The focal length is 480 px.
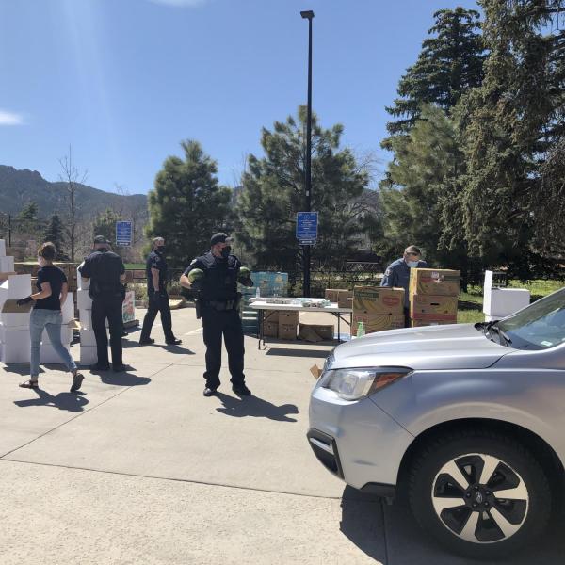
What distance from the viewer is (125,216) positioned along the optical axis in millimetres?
45812

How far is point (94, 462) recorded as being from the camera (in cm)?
382

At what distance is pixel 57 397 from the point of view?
5512 millimetres

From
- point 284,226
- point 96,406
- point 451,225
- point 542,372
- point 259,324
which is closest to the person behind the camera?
point 542,372

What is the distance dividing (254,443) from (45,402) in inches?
103

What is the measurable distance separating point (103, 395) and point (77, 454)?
1698 mm

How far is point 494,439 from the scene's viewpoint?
2512 millimetres

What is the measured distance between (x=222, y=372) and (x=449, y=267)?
12.3m

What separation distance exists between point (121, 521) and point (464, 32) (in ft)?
87.6

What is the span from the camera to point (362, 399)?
2.74m

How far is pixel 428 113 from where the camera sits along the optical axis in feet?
58.2

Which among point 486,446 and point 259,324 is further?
point 259,324

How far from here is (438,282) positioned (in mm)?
6805

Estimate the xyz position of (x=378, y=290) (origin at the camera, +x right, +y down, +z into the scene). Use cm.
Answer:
(145, 12, 726)

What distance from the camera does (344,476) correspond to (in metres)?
2.76

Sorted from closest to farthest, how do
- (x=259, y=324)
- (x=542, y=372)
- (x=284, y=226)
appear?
(x=542, y=372) < (x=259, y=324) < (x=284, y=226)

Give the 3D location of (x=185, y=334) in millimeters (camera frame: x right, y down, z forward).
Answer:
(-1978, 1071, 9828)

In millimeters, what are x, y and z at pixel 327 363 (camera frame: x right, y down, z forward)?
(317, 578, 3400)

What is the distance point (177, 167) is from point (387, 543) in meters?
18.5

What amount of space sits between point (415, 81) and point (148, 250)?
15.3 meters

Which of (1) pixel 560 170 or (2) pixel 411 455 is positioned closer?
(2) pixel 411 455

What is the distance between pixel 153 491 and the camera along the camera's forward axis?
3.38 metres

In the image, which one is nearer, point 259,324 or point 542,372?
point 542,372
